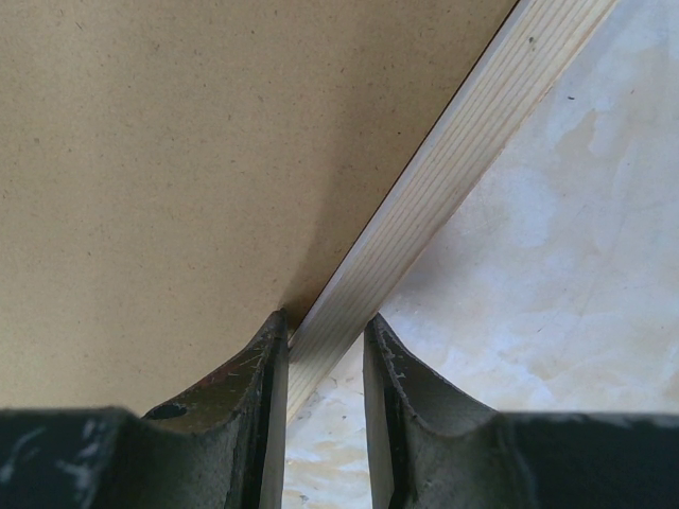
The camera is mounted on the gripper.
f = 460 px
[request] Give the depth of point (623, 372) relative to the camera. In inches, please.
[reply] Close to 6.2 in.
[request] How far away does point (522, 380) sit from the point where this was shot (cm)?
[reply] The camera is 16.5 cm from point (522, 380).
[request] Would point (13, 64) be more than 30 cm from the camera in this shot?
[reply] No.
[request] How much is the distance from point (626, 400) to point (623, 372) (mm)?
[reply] It comes to 14 mm.
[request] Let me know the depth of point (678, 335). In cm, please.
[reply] Around 14.9 cm.
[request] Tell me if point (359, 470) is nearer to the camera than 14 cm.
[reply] No.
